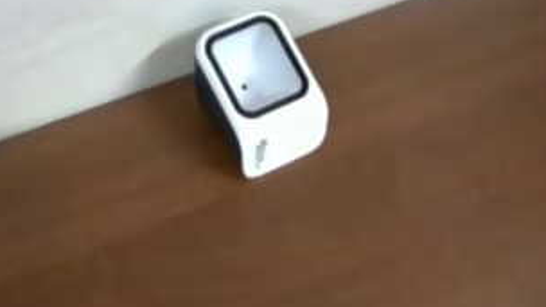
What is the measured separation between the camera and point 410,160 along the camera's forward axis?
588 millimetres

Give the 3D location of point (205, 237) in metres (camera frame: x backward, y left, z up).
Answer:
(-0.520, 0.061, -0.076)

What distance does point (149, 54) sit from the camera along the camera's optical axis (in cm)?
57.1

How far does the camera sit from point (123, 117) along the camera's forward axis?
22.98 inches

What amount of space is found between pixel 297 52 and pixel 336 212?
0.487ft

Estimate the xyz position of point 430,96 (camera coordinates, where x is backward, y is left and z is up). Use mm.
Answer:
(-634, -154, 56)

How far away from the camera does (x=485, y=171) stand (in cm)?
58.9

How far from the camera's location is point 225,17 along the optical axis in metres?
0.584

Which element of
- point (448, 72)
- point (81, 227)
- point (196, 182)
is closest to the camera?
point (81, 227)

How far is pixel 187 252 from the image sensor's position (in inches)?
20.07

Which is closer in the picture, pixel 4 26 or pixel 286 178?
pixel 4 26

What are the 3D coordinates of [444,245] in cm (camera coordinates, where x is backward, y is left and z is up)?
(-54.1, -14.7, -8.2)

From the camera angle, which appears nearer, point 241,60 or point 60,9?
point 60,9

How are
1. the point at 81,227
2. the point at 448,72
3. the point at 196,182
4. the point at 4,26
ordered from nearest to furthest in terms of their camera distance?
the point at 4,26 < the point at 81,227 < the point at 196,182 < the point at 448,72

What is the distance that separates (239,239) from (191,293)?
0.219 ft

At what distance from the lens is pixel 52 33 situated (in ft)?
1.614

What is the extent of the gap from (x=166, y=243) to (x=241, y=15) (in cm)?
23.8

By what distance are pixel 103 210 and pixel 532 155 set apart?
0.410m

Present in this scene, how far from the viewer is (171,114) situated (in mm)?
591

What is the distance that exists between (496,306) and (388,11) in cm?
34.2

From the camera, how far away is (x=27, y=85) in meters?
0.521

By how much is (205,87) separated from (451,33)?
29.7 cm

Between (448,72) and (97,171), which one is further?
(448,72)
